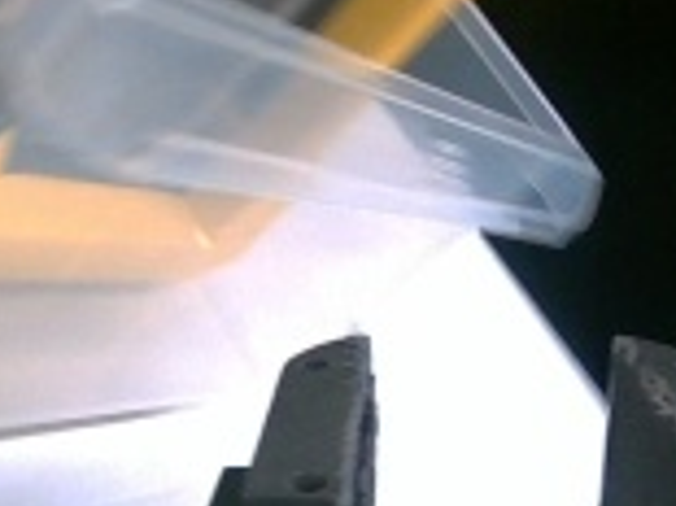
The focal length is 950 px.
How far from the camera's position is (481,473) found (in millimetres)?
289

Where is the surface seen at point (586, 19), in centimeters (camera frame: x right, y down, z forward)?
(25.5, -23.6, 97.8)

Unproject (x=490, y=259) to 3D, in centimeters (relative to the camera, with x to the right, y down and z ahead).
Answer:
(6.9, 0.3, 42.1)

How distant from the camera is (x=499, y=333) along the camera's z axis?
36.9 centimetres

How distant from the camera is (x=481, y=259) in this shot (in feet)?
1.35

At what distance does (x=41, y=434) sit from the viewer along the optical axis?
0.19 m

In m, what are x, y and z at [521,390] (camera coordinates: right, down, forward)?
(0.069, 0.052, 0.349)

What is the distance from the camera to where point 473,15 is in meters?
0.20

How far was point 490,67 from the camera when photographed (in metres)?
0.19

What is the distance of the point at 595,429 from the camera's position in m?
0.37

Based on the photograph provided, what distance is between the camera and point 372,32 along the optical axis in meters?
0.20

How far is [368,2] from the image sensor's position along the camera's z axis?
0.20m
